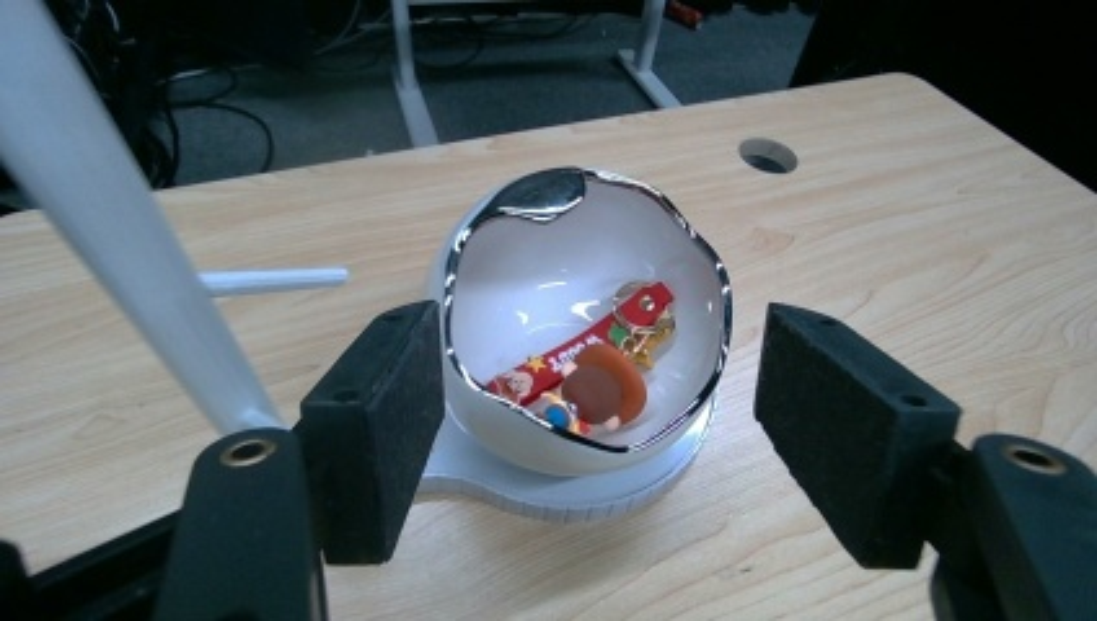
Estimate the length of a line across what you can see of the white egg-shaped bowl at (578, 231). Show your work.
True size ≈ 12.1 cm
Opposite edges: (562, 170), (607, 469)
Apparent size = sqrt((607 - 562)^2 + (469 - 170)^2) = 302 px
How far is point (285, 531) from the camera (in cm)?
5.3
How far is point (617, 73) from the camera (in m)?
1.846
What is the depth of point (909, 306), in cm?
37.0
